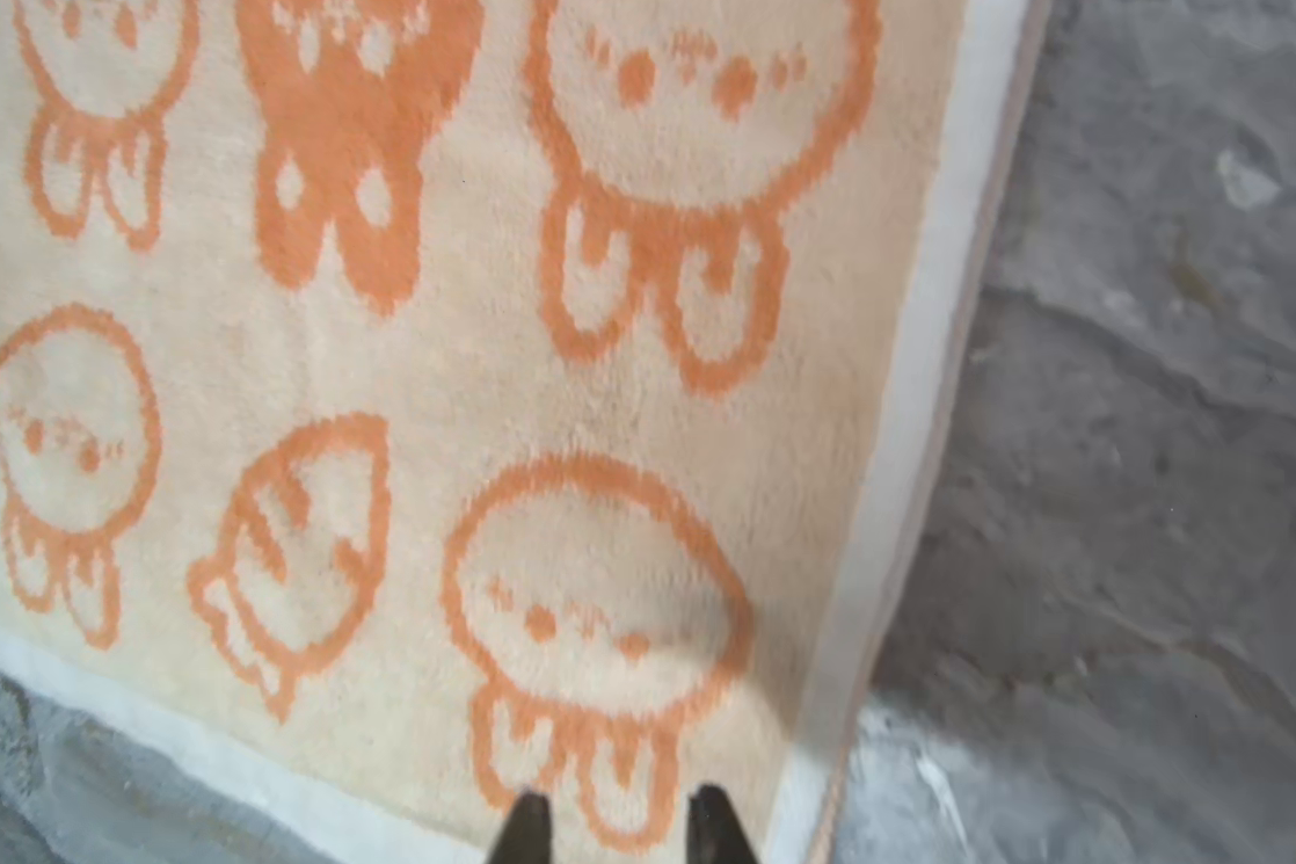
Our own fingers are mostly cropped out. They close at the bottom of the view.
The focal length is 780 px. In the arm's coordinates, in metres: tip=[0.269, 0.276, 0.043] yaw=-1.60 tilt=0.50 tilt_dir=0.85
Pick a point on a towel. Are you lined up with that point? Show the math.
Towel: at (342, 249)
Going straight down, the gripper lands at: (688, 709)
Gap right in the image: about -0.059 m
Gap up in the image: about 0.066 m
Image right, in the arm's axes = (cos(yaw), sin(yaw)) = (cos(-1.60), sin(-1.60)) = (-0.029, -1.000)
Image up, in the arm's axes = (-sin(yaw), cos(yaw)) = (1.000, -0.029)
Move = gap right * image right + gap up * image up = -0.059 * (-0.029, -1.000) + 0.066 * (1.000, -0.029) = (0.068, 0.057) m
Target = tip + move = (0.269, 0.276) + (0.068, 0.057) = (0.337, 0.333) m
Distance to move = sqrt(0.068^2 + 0.057^2) = 0.089 m
Lined up (within 0.02 m)? 0.089 >= 0.02, so no
